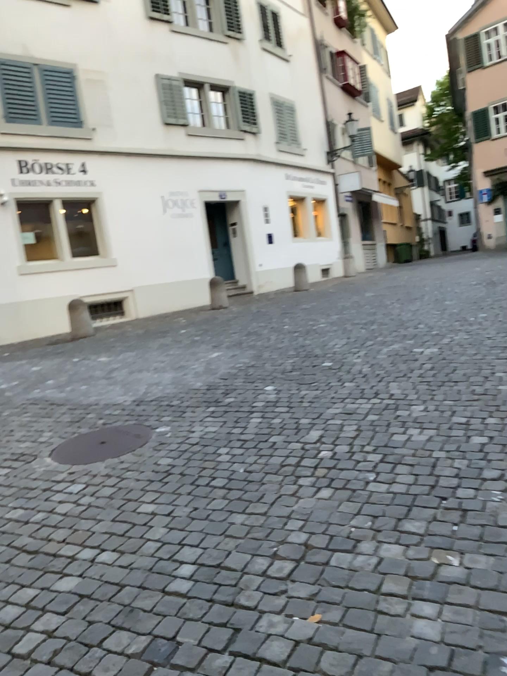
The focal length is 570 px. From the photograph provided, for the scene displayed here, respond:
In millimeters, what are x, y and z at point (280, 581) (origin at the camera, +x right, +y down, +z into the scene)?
(108, 976, 2207)

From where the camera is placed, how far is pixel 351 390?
4.49 meters

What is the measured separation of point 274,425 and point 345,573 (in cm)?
186

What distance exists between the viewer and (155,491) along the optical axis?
3205mm

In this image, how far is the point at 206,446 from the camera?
3.81 meters

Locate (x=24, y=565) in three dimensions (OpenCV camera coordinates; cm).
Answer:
(-106, 109, 264)

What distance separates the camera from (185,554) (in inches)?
98.7

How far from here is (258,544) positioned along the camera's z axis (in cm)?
250

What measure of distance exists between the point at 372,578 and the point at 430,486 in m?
0.77

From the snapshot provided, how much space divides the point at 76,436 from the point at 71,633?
243 centimetres

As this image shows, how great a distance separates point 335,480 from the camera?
3.00 metres

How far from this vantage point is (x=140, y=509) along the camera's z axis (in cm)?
299

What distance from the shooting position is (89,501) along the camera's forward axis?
319cm

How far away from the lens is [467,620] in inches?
72.6

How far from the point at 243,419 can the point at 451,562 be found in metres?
2.26

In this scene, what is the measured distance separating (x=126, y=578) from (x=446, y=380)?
2859 millimetres

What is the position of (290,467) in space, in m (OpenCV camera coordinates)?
(0.22, 0.79, 3.26)
